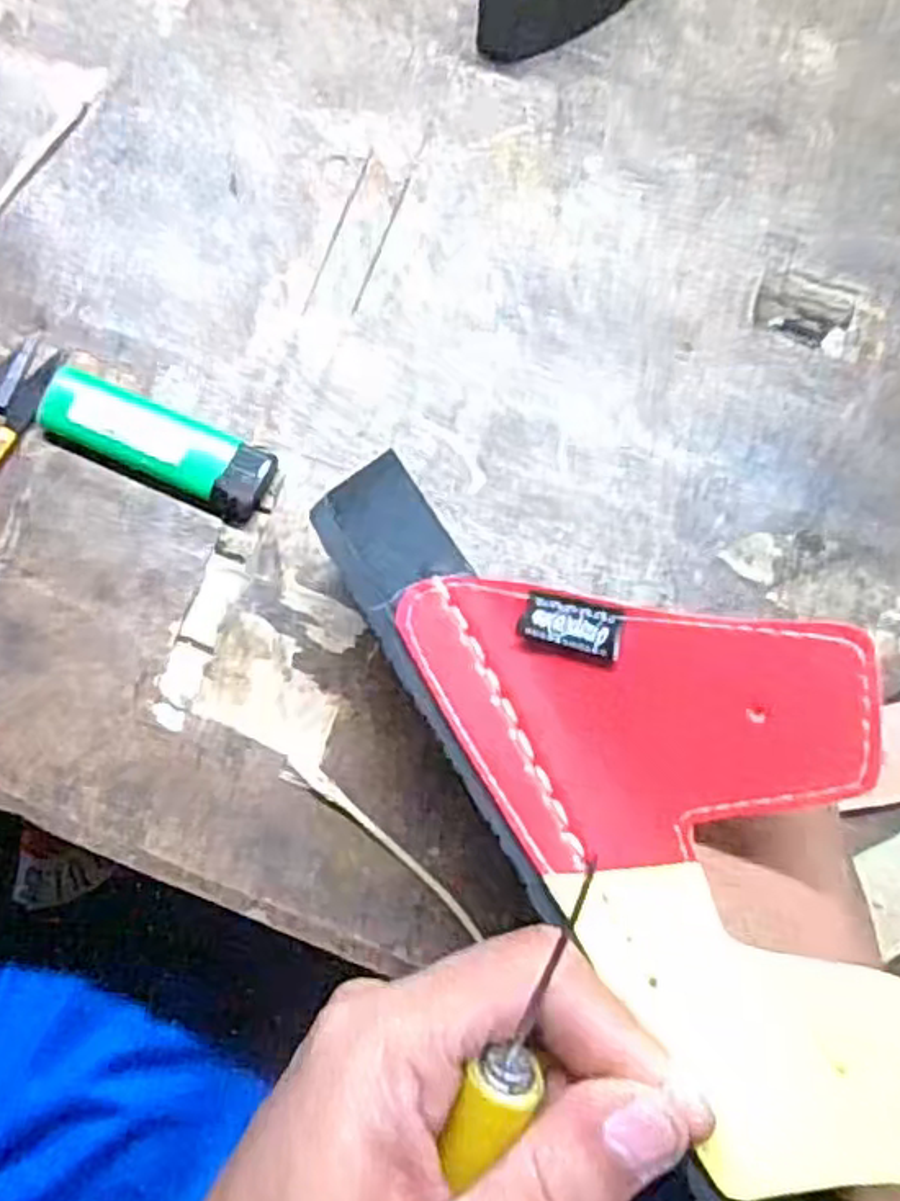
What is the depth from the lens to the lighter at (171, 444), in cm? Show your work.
Edge pixels: (44, 391), (268, 494)
True size across the view ≈ 8.4 cm
Size in pixels = sqrt((268 - 44)^2 + (494 - 391)^2) = 247 px
Focal length ≈ 950 px
Distance from the camera = focal length * true size / size in pixels = 950 * 8.4 / 247 = 32.3 cm
